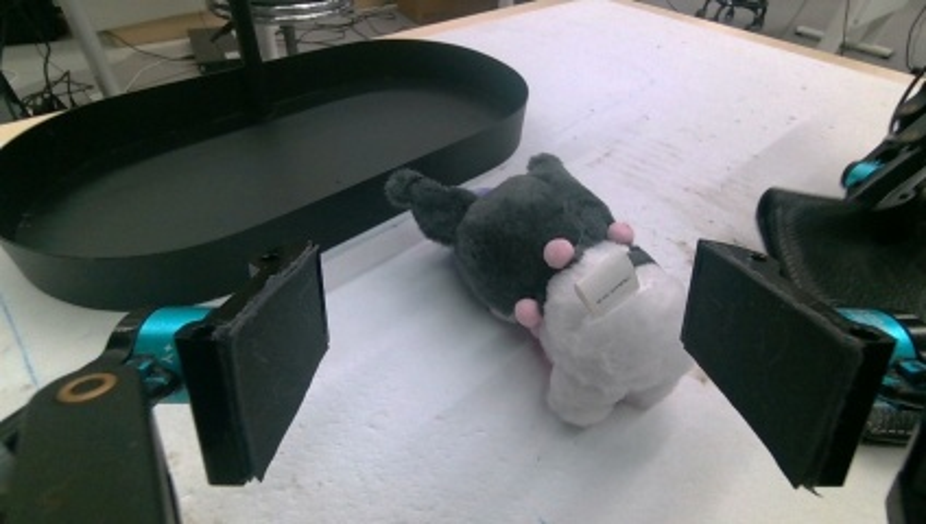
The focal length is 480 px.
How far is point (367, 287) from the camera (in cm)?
21.0
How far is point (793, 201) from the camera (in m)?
0.235
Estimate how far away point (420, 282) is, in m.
0.214
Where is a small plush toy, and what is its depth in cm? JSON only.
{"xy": [558, 271], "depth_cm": 16.5}
